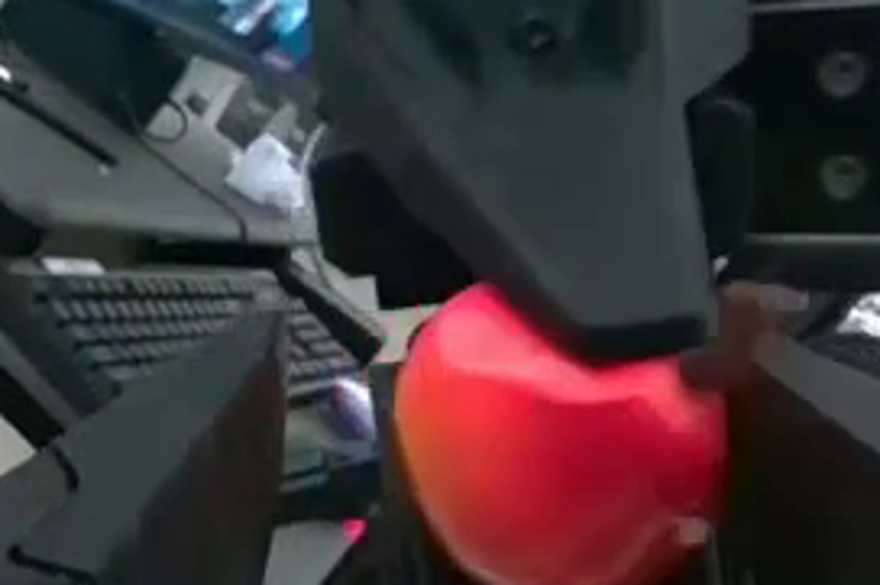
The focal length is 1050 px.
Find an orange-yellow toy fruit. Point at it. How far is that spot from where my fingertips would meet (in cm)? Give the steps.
Where the fingertips would meet: at (501, 360), depth ~ 11.0 cm
Orange-yellow toy fruit: at (564, 454), depth ~ 9.5 cm
Ahead = object depth - fingertip depth = 9.5 - 11.0 = -1.5 cm
Right of the fingertips ~ 0.5 cm
Down from the fingertips ~ 0.6 cm
Total distance = sqrt(ahead**2 + right**2 + down**2) = sqrt((-1.5)**2 + 0.5**2 + 0.6**2) = 1.7 cm
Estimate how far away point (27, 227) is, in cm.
71.7
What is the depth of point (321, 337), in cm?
104.9
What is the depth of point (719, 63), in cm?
14.1
